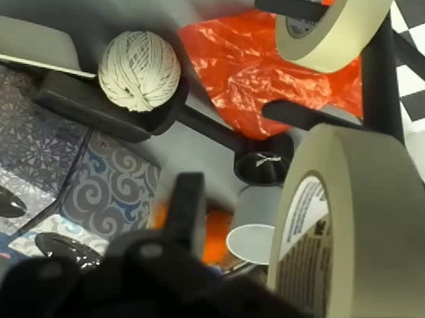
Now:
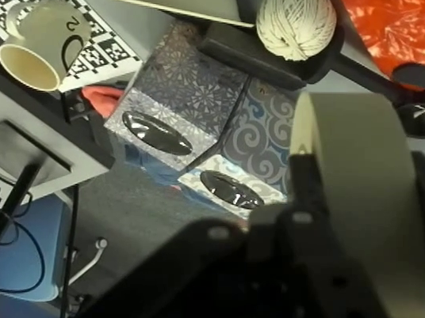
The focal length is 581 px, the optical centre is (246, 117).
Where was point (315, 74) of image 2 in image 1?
[160, 125]
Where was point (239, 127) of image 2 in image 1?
[80, 184]
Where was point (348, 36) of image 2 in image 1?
[192, 87]
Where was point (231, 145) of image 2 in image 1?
[70, 203]
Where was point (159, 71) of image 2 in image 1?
out of view
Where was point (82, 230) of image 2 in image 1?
out of view
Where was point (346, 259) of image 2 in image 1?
on the gripper
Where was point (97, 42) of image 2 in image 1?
out of view
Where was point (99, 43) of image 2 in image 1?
out of view
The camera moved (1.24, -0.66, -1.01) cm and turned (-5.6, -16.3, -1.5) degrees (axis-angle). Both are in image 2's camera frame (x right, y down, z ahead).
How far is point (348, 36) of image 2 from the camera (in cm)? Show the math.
In image 1: (192, 87)
Lens distortion: small
Corrected for the turn = (192, 87) rotated by (5.6, 16.3, 1.5) degrees = (361, 29)
Shift in x = 361 - 348 = 13 px
Pixels from centre = 361 - 246 = 115 px
Depth = (focal length × move right - pixels from centre × move ahead) / shift = (581 × 1.24 - 115 × (-1.01)) / 13 = (720.44 - (-116.15)) / 13 = 836.59 / 13 = 64.4 cm
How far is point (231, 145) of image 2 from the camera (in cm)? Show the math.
In image 1: (70, 203)
Lens distortion: small
Corrected for the turn = (70, 203) rotated by (5.6, 16.3, 1.5) degrees = (240, 141)
Shift in x = 240 - 231 = 9 px, too small to triangulate
Estimated depth ≈ 69.5 cm
